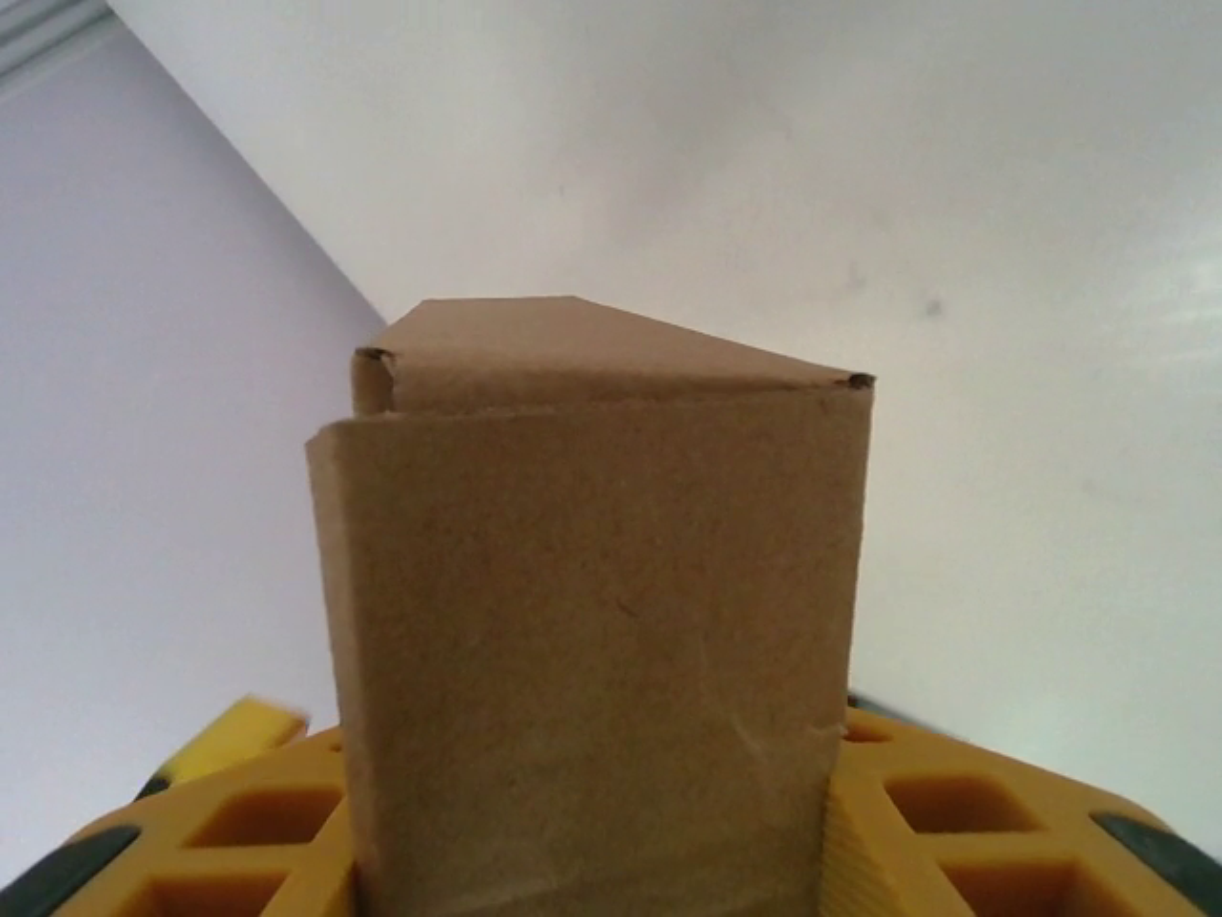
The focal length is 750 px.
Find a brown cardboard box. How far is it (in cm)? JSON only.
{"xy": [587, 507], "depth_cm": 5.8}
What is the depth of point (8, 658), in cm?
61.5
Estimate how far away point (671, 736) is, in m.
0.064
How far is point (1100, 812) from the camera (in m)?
0.063
